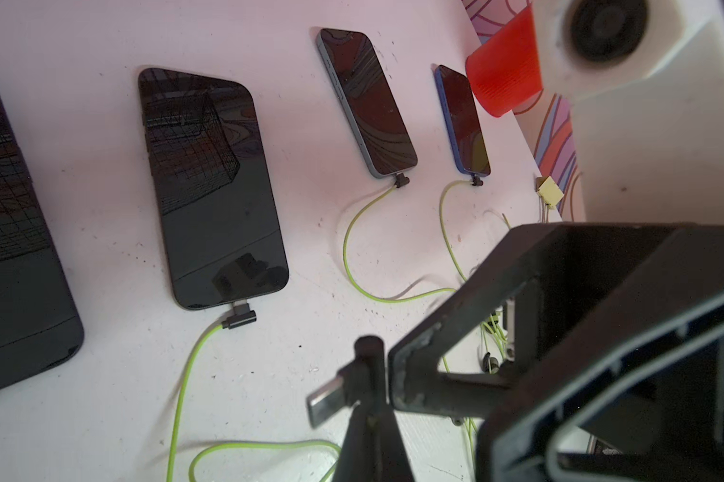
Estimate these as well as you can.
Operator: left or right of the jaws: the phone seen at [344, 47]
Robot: Left
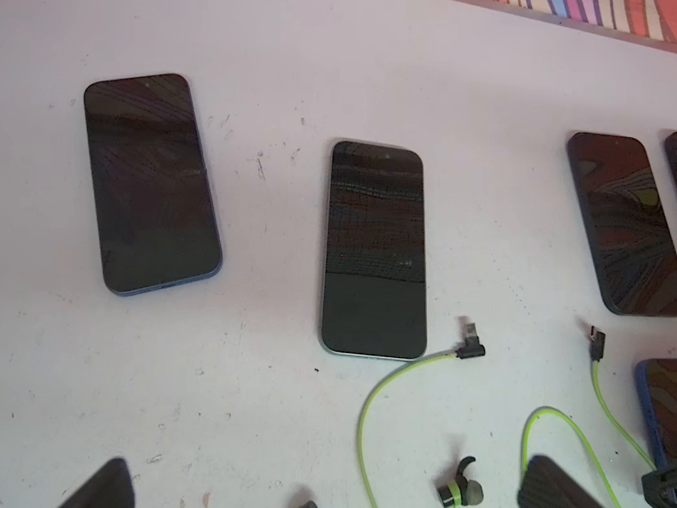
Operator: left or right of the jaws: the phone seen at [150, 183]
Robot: Left
